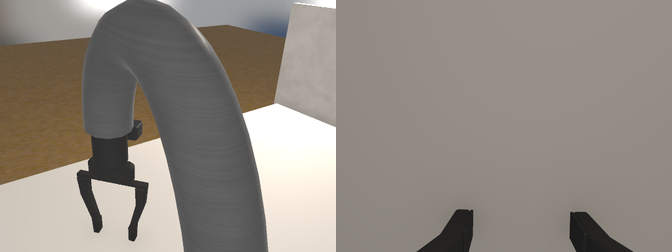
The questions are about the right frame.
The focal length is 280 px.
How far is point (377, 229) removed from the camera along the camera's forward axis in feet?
0.52

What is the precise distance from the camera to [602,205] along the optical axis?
0.516 feet

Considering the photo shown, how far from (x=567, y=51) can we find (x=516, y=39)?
0.03 meters

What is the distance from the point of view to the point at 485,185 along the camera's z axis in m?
0.16

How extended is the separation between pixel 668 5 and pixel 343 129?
0.19m

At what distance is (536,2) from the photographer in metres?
0.15

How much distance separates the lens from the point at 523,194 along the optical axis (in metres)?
0.16

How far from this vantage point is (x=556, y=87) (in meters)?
0.15

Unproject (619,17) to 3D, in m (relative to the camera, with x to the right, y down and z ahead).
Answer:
(0.062, -0.058, 0.152)

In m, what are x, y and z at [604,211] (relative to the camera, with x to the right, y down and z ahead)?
(0.056, 0.048, 0.158)

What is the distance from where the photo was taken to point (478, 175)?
0.16 meters

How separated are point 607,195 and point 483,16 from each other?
120 mm

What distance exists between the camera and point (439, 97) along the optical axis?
0.506 ft

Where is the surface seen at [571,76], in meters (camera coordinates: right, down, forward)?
(0.037, -0.027, 0.154)

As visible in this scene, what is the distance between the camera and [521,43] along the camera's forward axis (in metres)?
0.15
